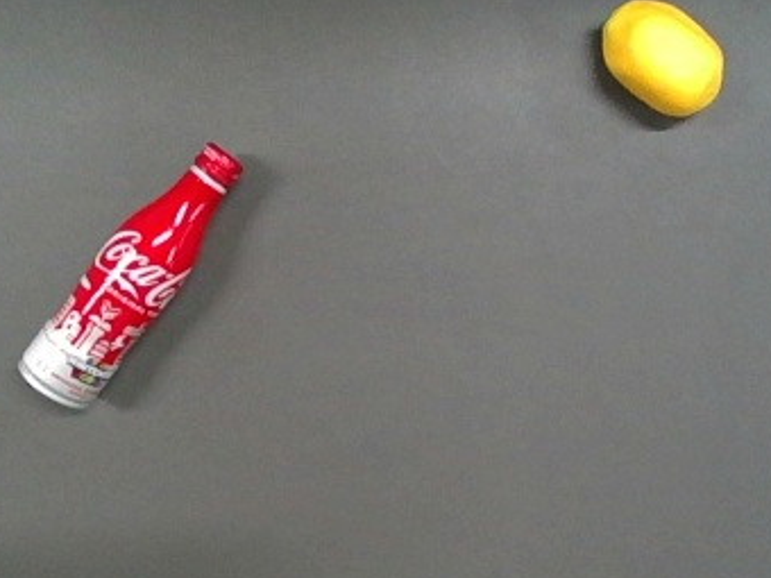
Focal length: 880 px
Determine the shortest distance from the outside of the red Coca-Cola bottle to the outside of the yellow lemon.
23.3 centimetres
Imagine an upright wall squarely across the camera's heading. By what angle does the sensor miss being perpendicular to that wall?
3°
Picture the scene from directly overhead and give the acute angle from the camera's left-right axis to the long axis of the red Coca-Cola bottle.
50°
